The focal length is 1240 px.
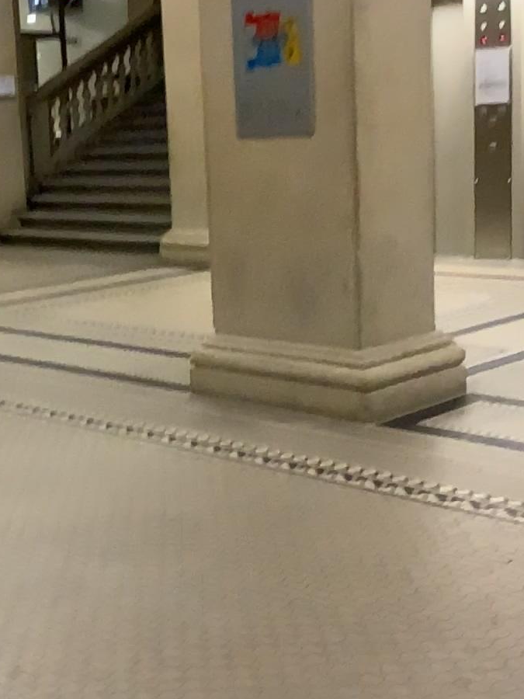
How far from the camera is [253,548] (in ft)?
11.8

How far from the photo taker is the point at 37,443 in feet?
15.3

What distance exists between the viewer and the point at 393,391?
197 inches

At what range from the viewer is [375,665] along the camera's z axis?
284 cm

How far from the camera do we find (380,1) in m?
4.89

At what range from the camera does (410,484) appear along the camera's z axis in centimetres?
415

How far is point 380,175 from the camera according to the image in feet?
16.2

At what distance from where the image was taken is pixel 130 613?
124 inches
